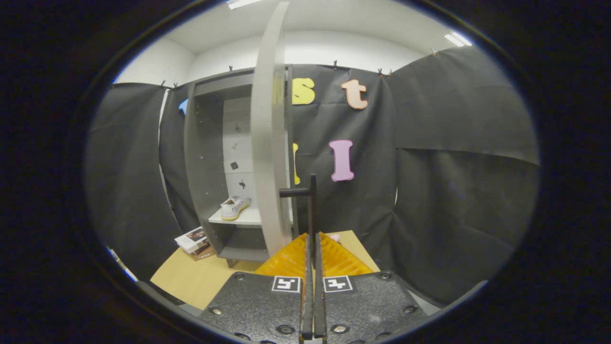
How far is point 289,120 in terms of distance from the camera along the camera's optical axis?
17.01 inches

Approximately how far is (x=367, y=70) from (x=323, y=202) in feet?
4.144

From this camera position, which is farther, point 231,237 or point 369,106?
point 369,106

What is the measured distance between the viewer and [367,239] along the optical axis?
1183 mm

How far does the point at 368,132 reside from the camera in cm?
100.4

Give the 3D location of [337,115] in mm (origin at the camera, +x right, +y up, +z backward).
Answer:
(182, 484, -964)

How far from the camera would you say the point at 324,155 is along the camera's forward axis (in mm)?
1011

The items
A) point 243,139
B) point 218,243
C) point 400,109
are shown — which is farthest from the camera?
point 400,109

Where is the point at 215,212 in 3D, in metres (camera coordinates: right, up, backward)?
(-0.432, -0.180, -0.602)

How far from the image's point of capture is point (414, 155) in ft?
2.785

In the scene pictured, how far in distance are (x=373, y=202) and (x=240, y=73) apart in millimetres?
1201

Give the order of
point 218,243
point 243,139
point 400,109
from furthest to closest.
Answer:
point 400,109
point 243,139
point 218,243

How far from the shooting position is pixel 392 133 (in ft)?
3.268

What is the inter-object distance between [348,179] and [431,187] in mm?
565

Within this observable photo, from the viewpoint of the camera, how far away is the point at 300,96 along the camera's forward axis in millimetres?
913

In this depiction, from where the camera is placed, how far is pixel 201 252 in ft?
2.020

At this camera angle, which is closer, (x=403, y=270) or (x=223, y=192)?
(x=223, y=192)

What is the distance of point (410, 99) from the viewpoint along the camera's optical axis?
0.759m

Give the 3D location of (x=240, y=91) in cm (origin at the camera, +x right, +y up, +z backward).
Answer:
(-28.2, 40.0, -49.0)

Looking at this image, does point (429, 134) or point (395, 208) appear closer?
point (429, 134)

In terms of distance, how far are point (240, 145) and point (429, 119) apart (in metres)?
1.066

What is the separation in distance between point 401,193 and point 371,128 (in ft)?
1.911

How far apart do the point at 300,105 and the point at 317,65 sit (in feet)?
1.450
